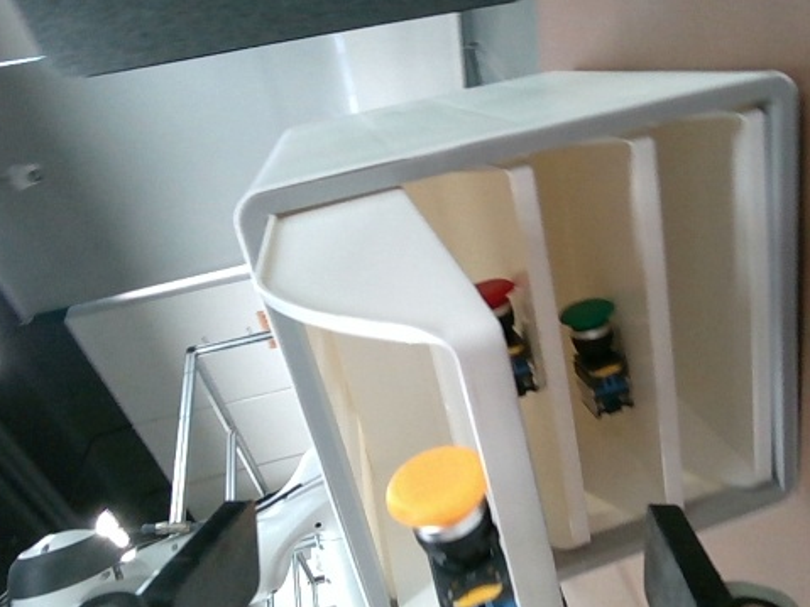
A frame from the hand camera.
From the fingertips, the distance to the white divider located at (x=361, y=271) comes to 90 mm.
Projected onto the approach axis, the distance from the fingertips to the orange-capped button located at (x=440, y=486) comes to 71 mm.
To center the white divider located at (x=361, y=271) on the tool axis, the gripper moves 32 mm left and 64 mm up.
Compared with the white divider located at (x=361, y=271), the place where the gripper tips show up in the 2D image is lower.
